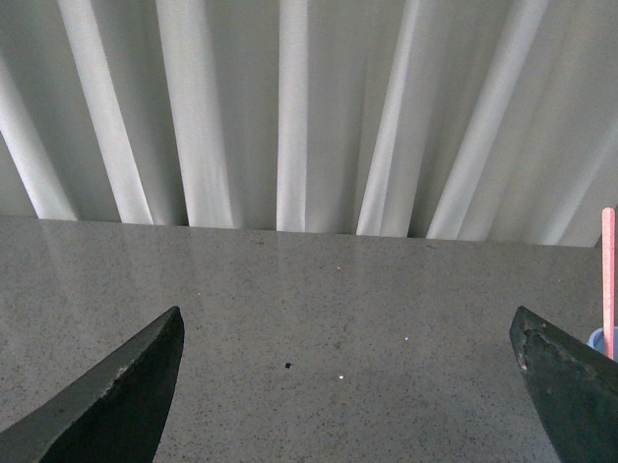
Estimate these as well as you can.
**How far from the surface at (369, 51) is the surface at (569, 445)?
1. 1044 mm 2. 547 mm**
2.

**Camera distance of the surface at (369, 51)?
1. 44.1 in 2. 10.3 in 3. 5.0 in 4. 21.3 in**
4.

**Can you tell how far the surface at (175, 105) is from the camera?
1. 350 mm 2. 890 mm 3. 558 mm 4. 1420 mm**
3.

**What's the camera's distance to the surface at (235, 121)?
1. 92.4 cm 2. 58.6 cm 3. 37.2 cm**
2.

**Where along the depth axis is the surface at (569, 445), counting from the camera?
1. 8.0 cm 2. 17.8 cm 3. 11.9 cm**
1.

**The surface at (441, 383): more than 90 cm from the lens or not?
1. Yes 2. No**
2.

